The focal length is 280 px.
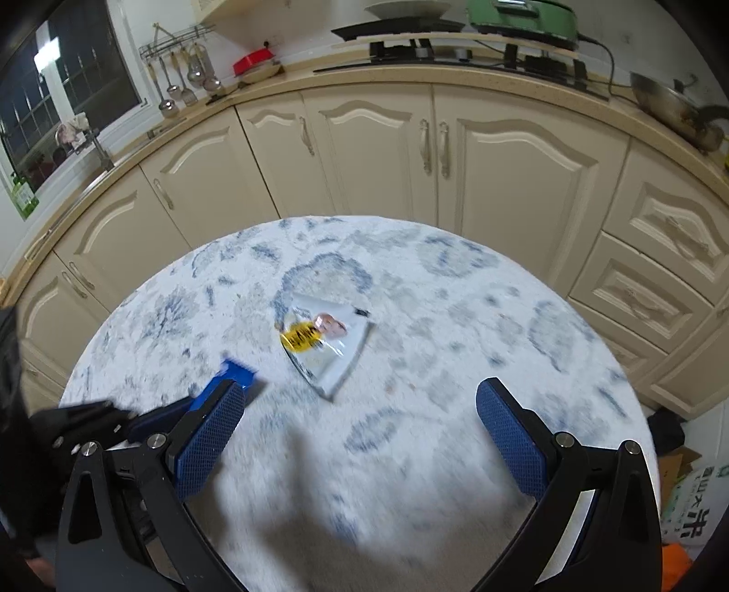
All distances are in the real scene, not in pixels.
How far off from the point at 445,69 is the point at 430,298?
46.5cm

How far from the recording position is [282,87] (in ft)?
1.975

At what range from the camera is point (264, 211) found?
115.8 centimetres

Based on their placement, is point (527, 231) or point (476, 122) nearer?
point (476, 122)

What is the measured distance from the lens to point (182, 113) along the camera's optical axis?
967mm

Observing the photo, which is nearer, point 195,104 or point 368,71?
point 368,71

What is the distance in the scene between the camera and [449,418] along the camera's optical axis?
0.407ft

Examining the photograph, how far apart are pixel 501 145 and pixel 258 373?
1.750 ft

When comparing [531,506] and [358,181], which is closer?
[531,506]

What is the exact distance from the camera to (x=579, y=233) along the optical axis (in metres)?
0.426

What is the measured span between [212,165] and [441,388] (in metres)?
1.068

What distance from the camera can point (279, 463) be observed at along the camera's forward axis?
0.405ft

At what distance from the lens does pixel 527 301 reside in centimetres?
15.3

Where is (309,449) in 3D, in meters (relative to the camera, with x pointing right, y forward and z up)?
(-0.024, 0.127, -0.076)

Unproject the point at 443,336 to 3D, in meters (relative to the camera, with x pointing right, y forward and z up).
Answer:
(0.048, 0.152, -0.021)

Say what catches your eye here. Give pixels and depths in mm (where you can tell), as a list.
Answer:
- green pot (523, 17)
- crumpled white wrapper (326, 342): 164 mm

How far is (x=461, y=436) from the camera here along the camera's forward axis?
117 millimetres

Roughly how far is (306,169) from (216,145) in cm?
37.6
